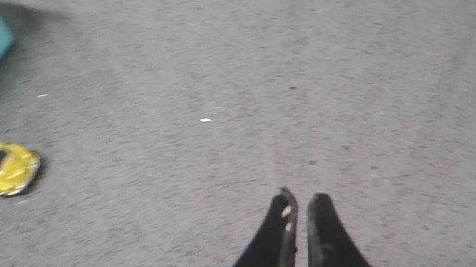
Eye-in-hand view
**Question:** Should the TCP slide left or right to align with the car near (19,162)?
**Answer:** left

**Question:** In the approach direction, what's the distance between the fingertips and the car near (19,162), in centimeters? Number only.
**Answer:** 28.1

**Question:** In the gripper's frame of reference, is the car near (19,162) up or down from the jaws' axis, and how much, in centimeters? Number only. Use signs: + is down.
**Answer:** 12.8

